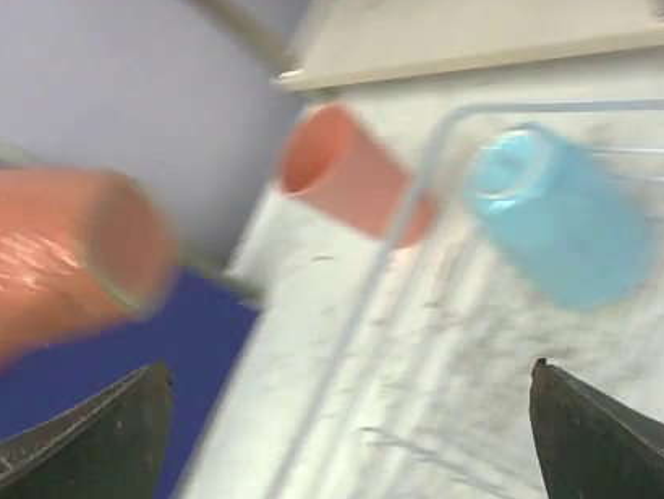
Query: Estimate how far from the lens the spot at pixel x=462, y=292 is. Measure in centimeters. Tell me briefly.
Result: It's about 50.7 cm away.
Query: depth of the spot at pixel x=114, y=365
Measure in centimeters. Tell me briefly.
Result: Estimated at 62.0 cm.
Query: Which of these two is further from the camera: the spot at pixel x=426, y=7, the spot at pixel x=570, y=201? Tell me briefly.
Result: My answer is the spot at pixel x=426, y=7.
Query: I'd like the distance from the camera to the spot at pixel x=44, y=149. Measure in centimeters. Tell me briefly.
Result: 71.0 cm, roughly.
Query: distance camera the spot at pixel x=302, y=289
Measure in centimeters. Tell me briefly.
Result: The camera is 66.5 cm from the spot at pixel x=302, y=289.
Query: Distance of the spot at pixel x=591, y=10 from the lens? Measure in centimeters. Tell me briefly.
Result: It's about 45.3 cm away.
